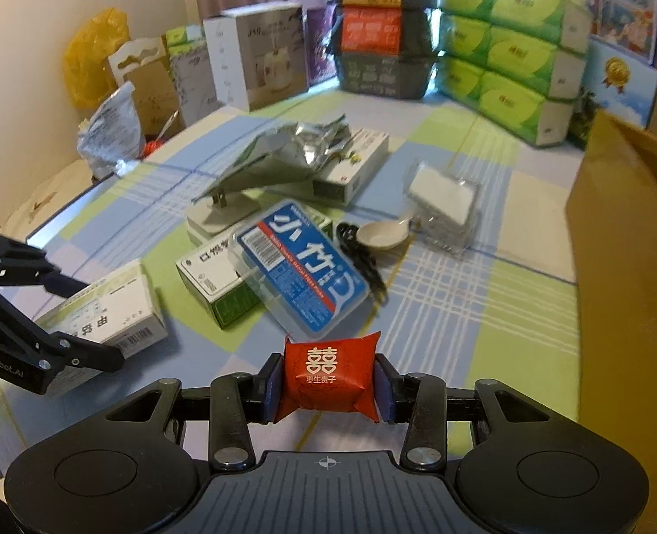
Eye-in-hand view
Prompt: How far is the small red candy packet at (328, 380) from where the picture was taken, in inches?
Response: Seen from the camera, the small red candy packet at (328, 380) lies at a depth of 4.7 in.

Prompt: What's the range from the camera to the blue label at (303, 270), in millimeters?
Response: The estimated depth of the blue label at (303, 270) from the camera is 197 mm.

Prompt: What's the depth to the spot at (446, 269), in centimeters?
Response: The camera is separated from the spot at (446, 269) by 25.2 cm.

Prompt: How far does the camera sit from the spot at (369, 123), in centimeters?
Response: The estimated depth of the spot at (369, 123) from the camera is 45.2 cm.

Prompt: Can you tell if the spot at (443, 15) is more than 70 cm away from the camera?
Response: No

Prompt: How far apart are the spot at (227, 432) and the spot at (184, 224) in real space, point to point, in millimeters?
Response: A string stretched from the spot at (227, 432) to the spot at (184, 224) would measure 290 mm.

